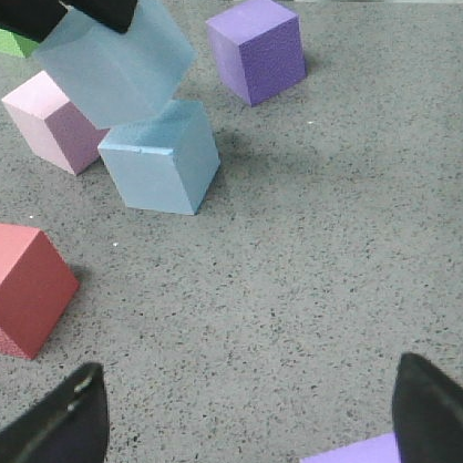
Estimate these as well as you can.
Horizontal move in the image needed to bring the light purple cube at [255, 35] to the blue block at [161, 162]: left.
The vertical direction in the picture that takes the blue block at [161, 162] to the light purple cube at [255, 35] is up.
